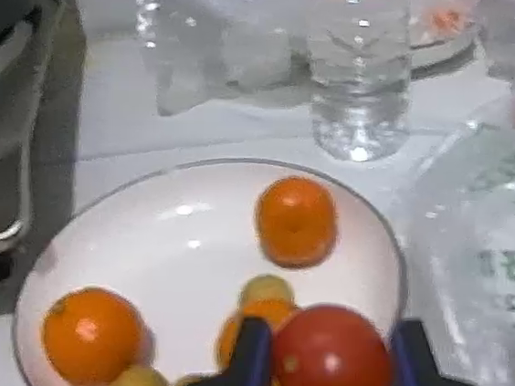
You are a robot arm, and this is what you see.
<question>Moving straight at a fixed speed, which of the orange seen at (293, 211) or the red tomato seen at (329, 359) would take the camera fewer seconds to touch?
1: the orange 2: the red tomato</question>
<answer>2</answer>
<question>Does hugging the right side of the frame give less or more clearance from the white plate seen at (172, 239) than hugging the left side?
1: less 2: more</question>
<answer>2</answer>
